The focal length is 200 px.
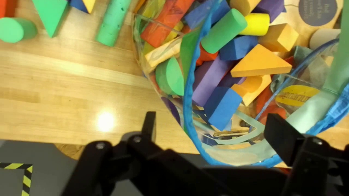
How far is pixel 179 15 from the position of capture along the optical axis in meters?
0.324

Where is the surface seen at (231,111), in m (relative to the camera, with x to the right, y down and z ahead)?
(0.102, 0.024, 0.362)

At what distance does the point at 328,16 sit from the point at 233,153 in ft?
0.836

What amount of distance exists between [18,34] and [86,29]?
116 mm

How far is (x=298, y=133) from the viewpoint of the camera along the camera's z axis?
125 millimetres

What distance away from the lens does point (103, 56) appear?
427mm

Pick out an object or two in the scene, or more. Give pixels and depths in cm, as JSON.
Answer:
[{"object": "orange triangle", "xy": [260, 62], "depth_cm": 36.0}, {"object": "green cylinder", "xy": [223, 31], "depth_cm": 32.1}, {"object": "yellow block", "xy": [257, 24], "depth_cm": 34.8}]

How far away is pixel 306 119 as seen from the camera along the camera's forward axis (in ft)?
1.052

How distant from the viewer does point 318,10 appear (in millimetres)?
312

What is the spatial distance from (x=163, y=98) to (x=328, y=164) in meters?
0.225

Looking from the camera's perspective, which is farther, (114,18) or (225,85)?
(225,85)

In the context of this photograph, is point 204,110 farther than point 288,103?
No

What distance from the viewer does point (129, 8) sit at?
0.409 meters

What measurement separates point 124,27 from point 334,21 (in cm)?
59.7

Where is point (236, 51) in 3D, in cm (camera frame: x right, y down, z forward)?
(11.2, -8.4, 36.1)

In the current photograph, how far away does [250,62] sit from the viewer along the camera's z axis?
36.7 cm

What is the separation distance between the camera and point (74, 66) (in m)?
0.418
